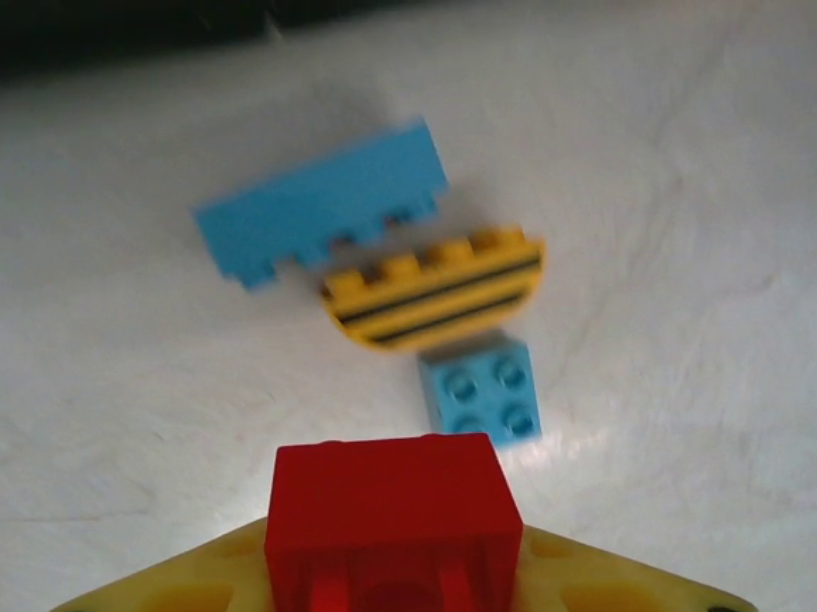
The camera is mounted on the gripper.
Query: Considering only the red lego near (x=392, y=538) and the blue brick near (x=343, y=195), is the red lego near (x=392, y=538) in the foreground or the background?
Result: The foreground.
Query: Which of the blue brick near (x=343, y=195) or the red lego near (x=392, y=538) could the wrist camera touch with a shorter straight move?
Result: The red lego.
